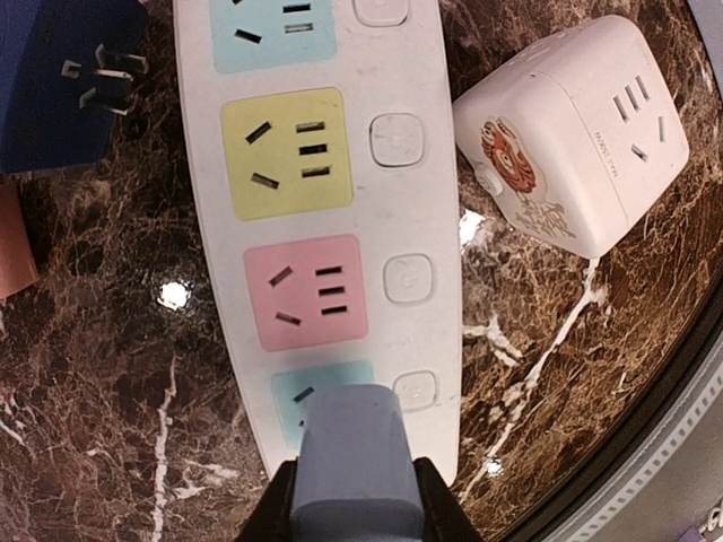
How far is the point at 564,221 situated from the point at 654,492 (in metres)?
0.35

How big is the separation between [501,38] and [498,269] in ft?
0.31

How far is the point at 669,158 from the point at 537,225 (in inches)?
2.02

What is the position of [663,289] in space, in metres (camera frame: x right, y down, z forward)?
(0.180, 0.010, 0.174)

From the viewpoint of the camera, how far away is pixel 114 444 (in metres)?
0.16

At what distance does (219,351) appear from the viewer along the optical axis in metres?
0.15

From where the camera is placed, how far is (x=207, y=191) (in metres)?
0.10

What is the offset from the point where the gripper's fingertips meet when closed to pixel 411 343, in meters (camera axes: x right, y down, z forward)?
(0.017, -0.031, 0.032)

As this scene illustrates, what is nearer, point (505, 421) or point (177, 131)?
point (177, 131)

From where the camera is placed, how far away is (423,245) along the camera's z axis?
11.5 centimetres

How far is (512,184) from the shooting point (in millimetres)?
114

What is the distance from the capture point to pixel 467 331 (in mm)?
161

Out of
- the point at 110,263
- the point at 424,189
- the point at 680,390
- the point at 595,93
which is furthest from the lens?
the point at 680,390

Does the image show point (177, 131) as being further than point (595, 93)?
Yes

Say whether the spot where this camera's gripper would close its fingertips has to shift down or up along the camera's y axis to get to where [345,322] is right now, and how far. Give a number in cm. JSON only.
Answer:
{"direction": "up", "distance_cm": 3.9}

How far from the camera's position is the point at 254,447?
0.17m

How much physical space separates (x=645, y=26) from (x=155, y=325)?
0.27 m

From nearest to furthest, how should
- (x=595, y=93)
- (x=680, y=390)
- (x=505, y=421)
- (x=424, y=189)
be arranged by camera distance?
1. (x=595, y=93)
2. (x=424, y=189)
3. (x=505, y=421)
4. (x=680, y=390)

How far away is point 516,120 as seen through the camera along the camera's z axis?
0.278 ft

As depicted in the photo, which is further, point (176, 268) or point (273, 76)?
point (176, 268)

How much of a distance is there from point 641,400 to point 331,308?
0.747 ft

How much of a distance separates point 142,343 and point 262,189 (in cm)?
9.1

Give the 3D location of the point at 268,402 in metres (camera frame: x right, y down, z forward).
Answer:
(-0.028, 0.044, 0.124)

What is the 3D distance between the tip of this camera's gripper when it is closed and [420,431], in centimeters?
5.0

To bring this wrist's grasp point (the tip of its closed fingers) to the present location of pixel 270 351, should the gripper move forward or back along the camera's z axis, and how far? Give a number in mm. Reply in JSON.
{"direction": "forward", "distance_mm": 26}

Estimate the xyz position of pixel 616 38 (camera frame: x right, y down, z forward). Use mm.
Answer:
(73, -65, 77)

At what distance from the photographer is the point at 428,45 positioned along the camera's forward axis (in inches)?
3.82
